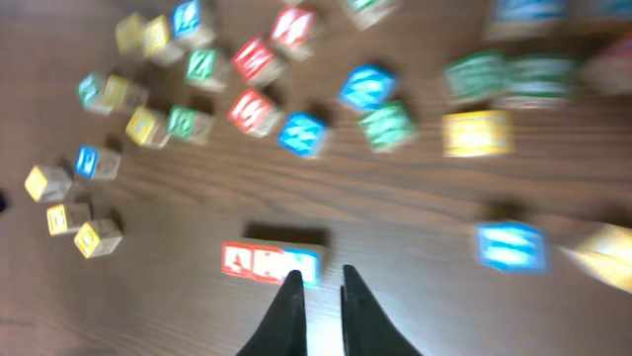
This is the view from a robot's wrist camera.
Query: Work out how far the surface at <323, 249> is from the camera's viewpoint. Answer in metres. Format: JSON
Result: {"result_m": 0.296}
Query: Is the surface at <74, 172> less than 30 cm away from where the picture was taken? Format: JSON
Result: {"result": false}
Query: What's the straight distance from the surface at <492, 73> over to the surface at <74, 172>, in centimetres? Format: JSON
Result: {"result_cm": 47.4}
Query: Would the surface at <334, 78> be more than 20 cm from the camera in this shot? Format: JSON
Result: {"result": true}
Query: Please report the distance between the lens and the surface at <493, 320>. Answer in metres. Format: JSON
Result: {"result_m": 0.251}
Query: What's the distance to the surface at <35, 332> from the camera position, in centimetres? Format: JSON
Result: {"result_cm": 41.7}
